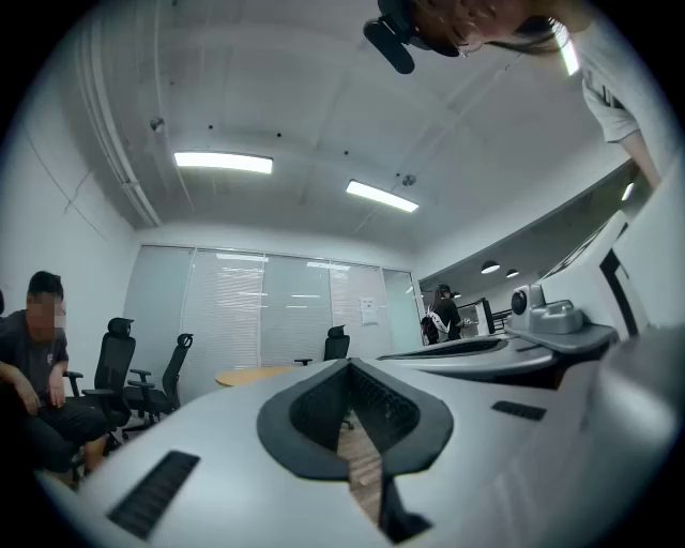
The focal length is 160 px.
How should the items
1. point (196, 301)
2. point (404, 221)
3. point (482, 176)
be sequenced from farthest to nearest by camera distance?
point (404, 221)
point (482, 176)
point (196, 301)

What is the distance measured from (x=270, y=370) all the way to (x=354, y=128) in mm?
3330

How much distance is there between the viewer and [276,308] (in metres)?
2.137

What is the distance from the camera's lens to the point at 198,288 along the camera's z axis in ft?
5.843

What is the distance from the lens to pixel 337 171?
2448 millimetres

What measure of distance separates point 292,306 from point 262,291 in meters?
0.479

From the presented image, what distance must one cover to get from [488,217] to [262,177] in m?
3.864

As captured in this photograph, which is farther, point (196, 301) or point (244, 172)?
point (244, 172)

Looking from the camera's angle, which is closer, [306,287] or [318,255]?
[306,287]

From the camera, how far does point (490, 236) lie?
6.650 feet

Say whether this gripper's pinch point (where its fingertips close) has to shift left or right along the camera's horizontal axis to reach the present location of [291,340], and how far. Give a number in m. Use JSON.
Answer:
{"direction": "left", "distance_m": 0.721}

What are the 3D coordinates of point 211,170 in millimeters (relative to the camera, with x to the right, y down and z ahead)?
(-2047, -1624, 1810)

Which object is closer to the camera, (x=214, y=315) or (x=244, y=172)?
(x=214, y=315)

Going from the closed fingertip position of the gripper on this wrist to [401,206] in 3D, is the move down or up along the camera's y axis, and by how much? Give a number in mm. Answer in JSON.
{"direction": "up", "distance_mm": 1102}

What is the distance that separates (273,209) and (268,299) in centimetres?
165.4

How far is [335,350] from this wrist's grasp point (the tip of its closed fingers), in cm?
203.7

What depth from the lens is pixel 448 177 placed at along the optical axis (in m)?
2.507

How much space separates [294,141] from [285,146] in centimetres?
15.9

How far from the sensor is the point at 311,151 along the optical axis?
6.907ft

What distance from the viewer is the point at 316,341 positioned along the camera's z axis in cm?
218.1

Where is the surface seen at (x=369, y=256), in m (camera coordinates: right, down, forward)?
(0.518, -0.382, 3.176)

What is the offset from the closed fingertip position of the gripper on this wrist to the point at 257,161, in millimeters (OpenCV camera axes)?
(-944, -1296, 1299)

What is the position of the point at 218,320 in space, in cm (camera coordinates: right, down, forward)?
(-164.7, 59.6, 177.5)

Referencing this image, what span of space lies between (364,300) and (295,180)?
2.412 meters

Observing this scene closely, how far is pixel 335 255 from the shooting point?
286.2 centimetres

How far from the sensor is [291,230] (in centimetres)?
269.1

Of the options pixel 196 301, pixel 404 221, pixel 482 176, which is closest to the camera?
pixel 196 301
